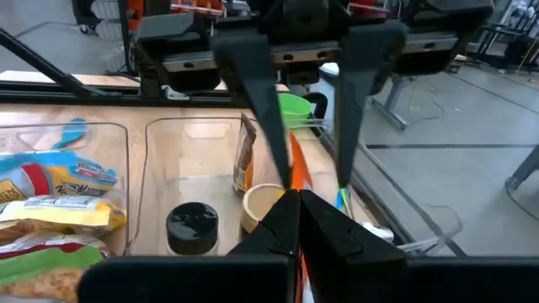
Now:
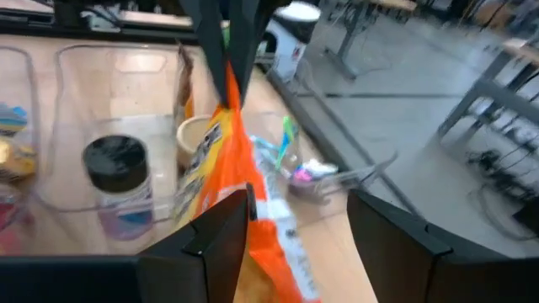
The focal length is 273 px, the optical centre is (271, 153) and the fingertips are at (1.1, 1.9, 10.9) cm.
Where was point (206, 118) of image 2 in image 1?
[269, 186]
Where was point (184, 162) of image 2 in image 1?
[249, 228]
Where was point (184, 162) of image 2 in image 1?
[248, 228]
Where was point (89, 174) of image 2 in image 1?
[168, 237]
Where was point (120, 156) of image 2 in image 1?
[195, 222]
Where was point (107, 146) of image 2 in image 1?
[185, 213]
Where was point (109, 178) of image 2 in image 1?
[184, 242]
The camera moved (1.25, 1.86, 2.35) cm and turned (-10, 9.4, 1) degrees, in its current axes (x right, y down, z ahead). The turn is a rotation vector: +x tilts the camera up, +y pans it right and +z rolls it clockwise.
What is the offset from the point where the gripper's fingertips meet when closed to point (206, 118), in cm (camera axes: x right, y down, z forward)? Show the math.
In image 1: (269, 186)
Lens distortion: small
Without the rotation = (269, 186) rotated by (10, -9.4, -1) degrees = (224, 139)
Disparity in y = 139 - 118 = 21 px
Pixels from centre = 139 - 153 = -14 px
Depth = (focal length * move down - pixels from centre * move ahead) / disparity = (273 * 1.86 - (-14) * 2.35) / 21 = (507.78 - (-32.9)) / 21 = 540.68 / 21 = 25.7 cm
Right of the camera = (x - centre x) * depth / focal length = (206 - 271) * 25.7 / 273 = -6.1 cm
Down from the camera = (y - centre y) * depth / focal length = (118 - 153) * 25.7 / 273 = -3.3 cm
Offset = (right, down, depth) - fingertips = (-6.1, -3.3, 25.7) - (1.1, 1.9, 10.9) = (-7.2, -5.2, 14.8) cm
If I closed now, would that point be between the fingertips? no
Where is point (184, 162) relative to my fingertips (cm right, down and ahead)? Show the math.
In image 1: (249, 228)
Lens distortion: small
Without the rotation = (249, 228) rotated by (10, -9.4, -1) degrees = (205, 181)
Disparity in x = 205 - 184 = 21 px
Pixels from centre = 205 - 271 = -66 px
Depth = (focal length * move right - pixels from centre * move ahead) / disparity = (273 * 1.25 - (-66) * 2.35) / 21 = (341.25 - (-155.1)) / 21 = 496.35 / 21 = 23.6 cm
Right of the camera = (x - centre x) * depth / focal length = (184 - 271) * 23.6 / 273 = -7.5 cm
Down from the camera = (y - centre y) * depth / focal length = (162 - 153) * 23.6 / 273 = 0.8 cm
Offset = (right, down, depth) - fingertips = (-7.5, 0.8, 23.6) - (1.1, 1.9, 10.9) = (-8.6, -1.1, 12.7) cm
If I closed now, would that point be between the fingertips? no
